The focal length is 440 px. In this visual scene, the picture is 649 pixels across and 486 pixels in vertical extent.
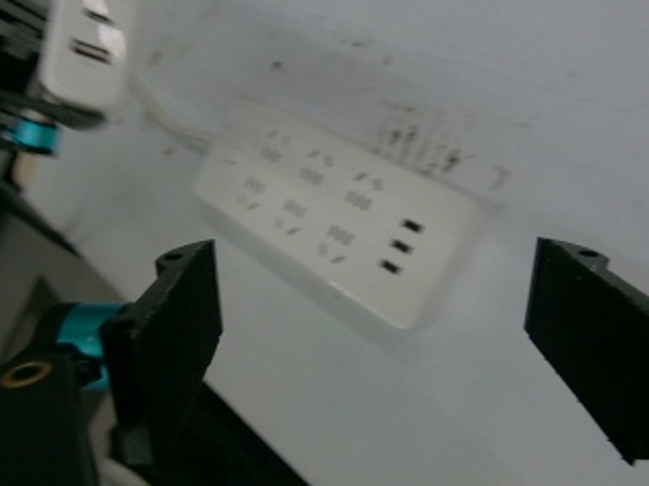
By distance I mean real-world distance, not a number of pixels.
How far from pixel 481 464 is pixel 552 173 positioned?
0.573 ft

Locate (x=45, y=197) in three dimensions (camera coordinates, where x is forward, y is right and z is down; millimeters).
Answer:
(528, -334, -55)

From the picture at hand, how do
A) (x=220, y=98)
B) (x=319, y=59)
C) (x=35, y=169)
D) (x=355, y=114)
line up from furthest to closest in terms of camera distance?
(x=35, y=169)
(x=220, y=98)
(x=319, y=59)
(x=355, y=114)

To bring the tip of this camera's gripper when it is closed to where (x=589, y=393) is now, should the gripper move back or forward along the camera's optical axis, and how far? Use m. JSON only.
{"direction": "back", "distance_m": 0.028}

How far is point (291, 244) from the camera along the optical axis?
0.306 meters

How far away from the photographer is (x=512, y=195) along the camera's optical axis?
0.266m

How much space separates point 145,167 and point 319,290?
0.241 meters

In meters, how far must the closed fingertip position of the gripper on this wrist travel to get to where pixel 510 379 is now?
0.185

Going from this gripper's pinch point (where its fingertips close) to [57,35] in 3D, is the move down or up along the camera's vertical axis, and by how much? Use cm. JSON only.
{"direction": "up", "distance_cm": 9.7}

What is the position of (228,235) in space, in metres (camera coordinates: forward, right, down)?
(0.374, -0.081, -0.006)

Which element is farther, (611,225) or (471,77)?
(471,77)

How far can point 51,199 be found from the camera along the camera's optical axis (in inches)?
20.50

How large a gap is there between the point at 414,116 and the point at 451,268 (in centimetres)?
11.4

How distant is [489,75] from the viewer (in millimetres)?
283

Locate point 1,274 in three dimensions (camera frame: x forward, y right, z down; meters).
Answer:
(2.205, -1.621, 0.157)

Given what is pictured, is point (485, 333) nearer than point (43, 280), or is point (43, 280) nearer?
point (485, 333)

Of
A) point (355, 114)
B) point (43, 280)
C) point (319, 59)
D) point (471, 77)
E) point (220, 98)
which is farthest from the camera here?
point (43, 280)

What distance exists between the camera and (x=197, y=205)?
1.304 ft

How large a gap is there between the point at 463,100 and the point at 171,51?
31.3 cm

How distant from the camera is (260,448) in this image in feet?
1.074

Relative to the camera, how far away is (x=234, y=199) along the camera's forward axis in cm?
33.8

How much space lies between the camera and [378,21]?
1.090ft

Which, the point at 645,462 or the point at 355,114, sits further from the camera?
the point at 355,114

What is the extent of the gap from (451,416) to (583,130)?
185 mm

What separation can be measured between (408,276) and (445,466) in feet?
0.383

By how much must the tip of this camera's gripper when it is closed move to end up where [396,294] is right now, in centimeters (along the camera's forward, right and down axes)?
(15.0, 3.3, 2.4)

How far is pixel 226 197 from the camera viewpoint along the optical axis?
13.47 inches
